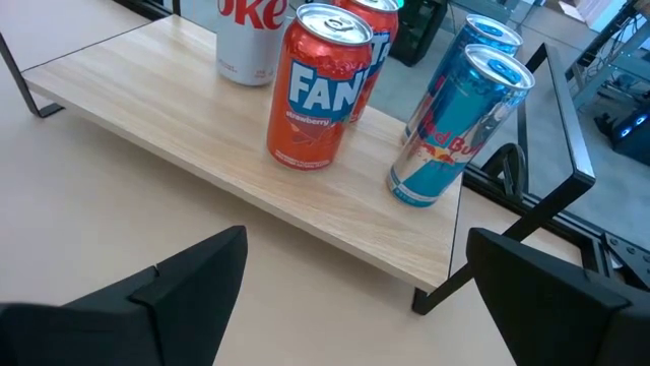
Which way, right or left, should the robot turn its wrist to bring the blue can located at 457,132 to the middle of the picture?
right
Counting items across the picture from one side, which side, left or right, should you count from for the blue can located at 457,132 to be counted before the white can located at 244,36?
right
